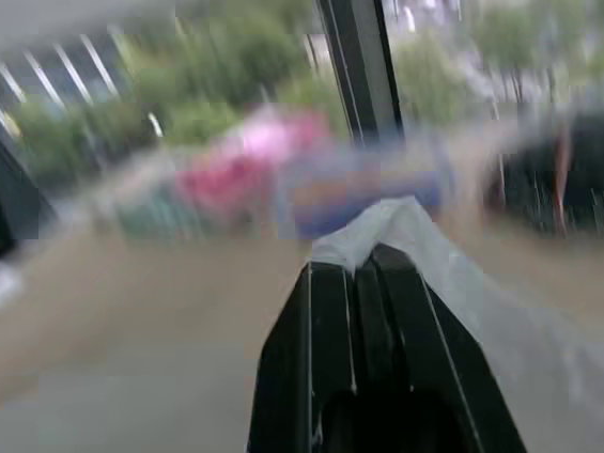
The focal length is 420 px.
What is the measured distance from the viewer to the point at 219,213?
0.50 metres

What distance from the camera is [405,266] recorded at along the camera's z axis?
0.249 ft

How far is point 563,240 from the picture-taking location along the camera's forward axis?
0.33 metres

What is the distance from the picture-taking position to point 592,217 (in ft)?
1.03

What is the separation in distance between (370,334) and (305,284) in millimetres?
15

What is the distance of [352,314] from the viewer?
6.9 cm

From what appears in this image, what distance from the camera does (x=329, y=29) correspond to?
0.80m

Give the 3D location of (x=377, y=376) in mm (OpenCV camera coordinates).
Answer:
(11, 22, 61)

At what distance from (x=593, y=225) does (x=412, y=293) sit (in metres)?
0.32

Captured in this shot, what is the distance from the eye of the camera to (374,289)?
2.88 inches

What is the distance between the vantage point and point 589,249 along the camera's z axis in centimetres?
31.5

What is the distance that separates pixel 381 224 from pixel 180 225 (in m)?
0.45

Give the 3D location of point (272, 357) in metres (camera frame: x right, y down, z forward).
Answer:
(-0.004, 0.019, 0.063)

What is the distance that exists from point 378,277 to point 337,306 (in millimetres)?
11

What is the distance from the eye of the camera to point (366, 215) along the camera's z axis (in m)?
0.11

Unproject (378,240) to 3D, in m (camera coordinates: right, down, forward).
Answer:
(0.018, 0.003, 0.097)
